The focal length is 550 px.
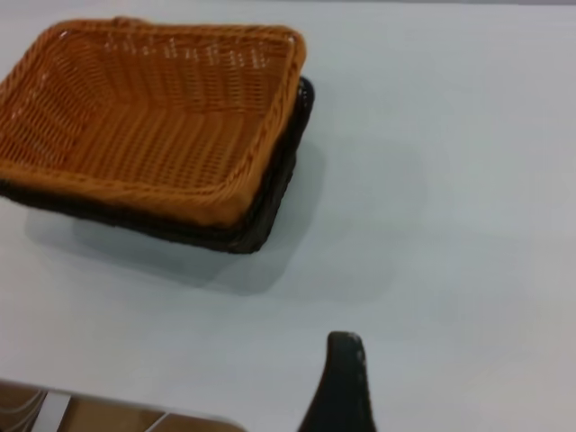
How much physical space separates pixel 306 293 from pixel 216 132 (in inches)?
8.25

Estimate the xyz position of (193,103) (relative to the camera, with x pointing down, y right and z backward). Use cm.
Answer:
(-13.2, -10.1, -61.5)

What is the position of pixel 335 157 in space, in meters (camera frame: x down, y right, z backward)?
(-0.067, 0.056, -0.585)

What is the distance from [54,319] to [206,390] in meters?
0.169

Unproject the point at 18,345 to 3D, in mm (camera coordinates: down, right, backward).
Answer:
(117, -248, -517)

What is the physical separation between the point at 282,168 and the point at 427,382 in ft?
0.717

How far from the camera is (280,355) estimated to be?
48.2cm

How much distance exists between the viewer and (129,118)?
628 mm

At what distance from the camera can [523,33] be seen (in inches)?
25.46

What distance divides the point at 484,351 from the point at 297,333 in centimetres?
15.9

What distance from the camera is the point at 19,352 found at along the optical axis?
0.513 m

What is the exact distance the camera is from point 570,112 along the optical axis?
0.581 meters

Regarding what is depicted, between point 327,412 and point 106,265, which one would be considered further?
point 106,265

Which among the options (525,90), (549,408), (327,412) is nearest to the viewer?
(327,412)

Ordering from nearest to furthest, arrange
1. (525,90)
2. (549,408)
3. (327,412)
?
(327,412), (549,408), (525,90)

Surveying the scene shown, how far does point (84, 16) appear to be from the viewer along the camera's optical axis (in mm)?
759

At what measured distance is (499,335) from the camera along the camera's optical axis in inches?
18.46

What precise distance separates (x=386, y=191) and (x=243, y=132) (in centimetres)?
16.7

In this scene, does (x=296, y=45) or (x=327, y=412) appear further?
(x=296, y=45)

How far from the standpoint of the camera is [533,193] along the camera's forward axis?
1.755 ft

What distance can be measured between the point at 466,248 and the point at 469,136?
0.444 ft

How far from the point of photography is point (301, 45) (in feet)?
1.633
